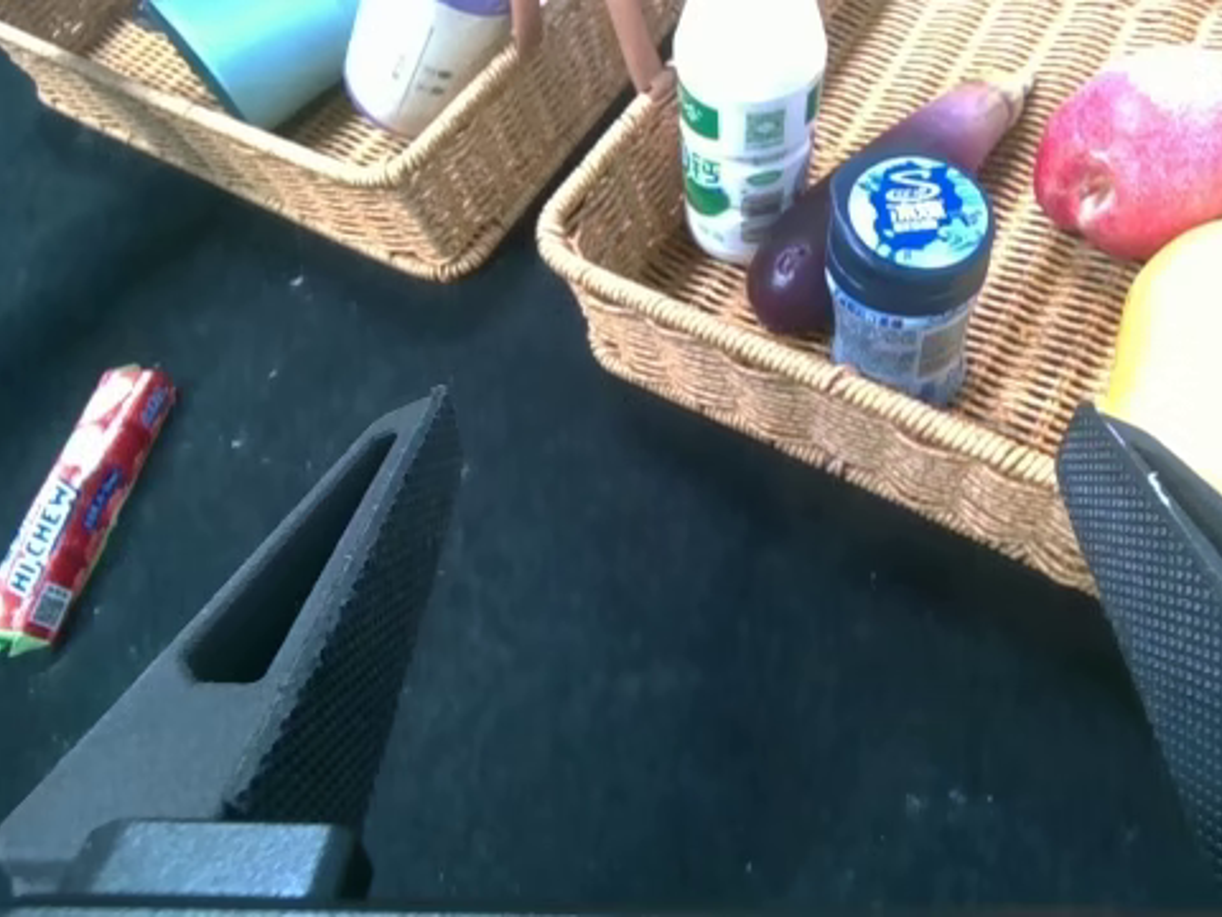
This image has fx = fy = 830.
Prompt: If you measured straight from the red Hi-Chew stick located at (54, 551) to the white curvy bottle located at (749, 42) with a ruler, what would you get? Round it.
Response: Roughly 34 cm

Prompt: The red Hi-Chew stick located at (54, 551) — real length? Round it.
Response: Roughly 13 cm

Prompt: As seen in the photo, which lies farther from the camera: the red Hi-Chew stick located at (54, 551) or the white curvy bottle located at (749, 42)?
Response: The red Hi-Chew stick

